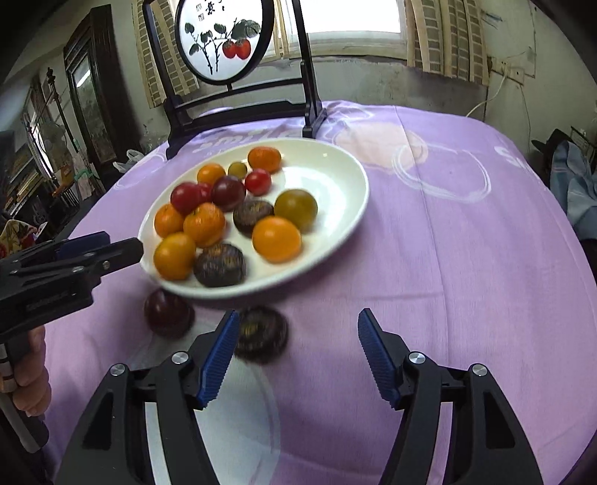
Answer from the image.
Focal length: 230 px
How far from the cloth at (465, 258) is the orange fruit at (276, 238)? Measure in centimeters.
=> It's about 16.7 centimeters.
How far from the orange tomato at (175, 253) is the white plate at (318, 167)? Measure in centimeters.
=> It's about 19.3 centimeters.
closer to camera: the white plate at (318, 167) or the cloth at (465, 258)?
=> The cloth is nearer the lens.
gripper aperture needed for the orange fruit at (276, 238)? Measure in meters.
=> Looks like 0.040 meters.
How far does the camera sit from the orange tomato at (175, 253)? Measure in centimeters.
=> Approximately 16.3 centimeters.
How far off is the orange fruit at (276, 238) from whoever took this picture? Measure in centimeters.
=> Roughly 17.3 centimeters from the viewpoint.
